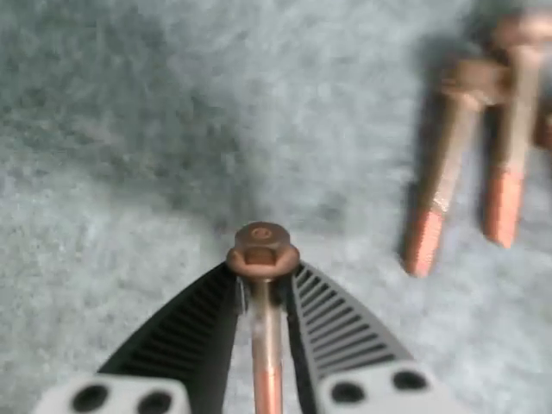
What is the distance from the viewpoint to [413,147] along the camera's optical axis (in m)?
0.123

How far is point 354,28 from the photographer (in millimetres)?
110

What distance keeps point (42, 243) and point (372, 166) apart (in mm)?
119

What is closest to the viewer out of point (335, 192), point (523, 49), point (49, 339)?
point (523, 49)

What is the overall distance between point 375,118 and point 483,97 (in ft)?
0.096

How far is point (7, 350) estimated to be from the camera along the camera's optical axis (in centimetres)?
16.0

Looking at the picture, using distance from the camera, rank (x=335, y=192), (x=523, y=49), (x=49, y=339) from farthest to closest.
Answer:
(x=49, y=339) > (x=335, y=192) > (x=523, y=49)

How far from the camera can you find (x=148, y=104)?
120mm

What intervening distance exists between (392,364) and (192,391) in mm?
40

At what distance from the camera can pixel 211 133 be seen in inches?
4.86

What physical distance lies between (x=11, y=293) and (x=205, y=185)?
9.0cm

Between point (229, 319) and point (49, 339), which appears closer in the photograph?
point (229, 319)

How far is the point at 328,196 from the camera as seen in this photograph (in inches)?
5.14

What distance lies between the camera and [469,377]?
159mm

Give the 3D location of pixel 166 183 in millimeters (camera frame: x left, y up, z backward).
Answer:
(37, 8, -130)

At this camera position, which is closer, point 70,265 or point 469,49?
point 469,49

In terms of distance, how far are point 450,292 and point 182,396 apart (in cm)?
10.9

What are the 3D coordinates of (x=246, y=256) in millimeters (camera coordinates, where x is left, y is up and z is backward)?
(8, -14, -106)

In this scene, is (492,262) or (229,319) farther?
(492,262)

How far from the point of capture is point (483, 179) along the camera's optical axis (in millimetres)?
127

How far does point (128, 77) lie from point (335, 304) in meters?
0.089

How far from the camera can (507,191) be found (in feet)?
0.397

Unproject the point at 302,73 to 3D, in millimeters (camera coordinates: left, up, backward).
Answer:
(-8, 39, -115)
